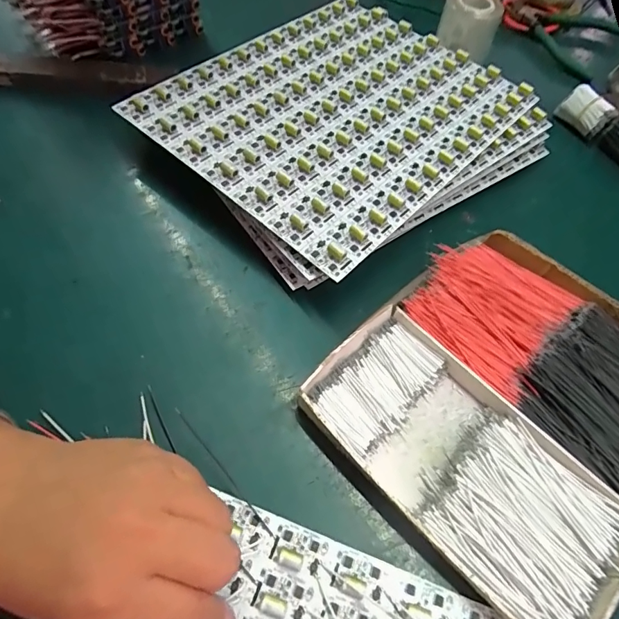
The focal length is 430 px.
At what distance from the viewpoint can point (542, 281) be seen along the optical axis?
31.5cm

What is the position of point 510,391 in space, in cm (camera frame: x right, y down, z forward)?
(12.9, 5.3, 27.4)

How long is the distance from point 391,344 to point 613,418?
0.462 ft

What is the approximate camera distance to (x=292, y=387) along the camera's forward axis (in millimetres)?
280

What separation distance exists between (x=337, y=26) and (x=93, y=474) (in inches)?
17.44

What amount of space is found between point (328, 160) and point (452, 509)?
25.1cm

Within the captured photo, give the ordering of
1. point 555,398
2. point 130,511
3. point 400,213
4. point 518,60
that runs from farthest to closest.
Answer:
point 518,60
point 400,213
point 555,398
point 130,511

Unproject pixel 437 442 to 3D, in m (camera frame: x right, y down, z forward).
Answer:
(0.079, 0.082, 0.264)

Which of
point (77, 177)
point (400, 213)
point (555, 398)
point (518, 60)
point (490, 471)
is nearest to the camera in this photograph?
point (490, 471)

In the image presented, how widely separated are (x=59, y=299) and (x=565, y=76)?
569 mm

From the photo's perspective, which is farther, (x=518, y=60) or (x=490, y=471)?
(x=518, y=60)

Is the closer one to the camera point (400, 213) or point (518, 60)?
point (400, 213)

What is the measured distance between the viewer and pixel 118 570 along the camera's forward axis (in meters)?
0.157

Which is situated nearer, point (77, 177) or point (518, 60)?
point (77, 177)

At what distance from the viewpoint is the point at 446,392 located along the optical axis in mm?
282

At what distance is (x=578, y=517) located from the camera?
0.233m

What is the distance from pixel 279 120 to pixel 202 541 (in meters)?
0.304

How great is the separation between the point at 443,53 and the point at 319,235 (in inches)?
10.13

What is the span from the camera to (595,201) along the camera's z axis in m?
0.384

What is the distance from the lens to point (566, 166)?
0.397 meters

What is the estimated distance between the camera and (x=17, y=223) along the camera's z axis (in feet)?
1.133

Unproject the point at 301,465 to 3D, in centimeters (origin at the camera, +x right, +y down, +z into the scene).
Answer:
(-0.4, 9.3, 25.6)

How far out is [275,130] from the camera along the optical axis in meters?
0.345
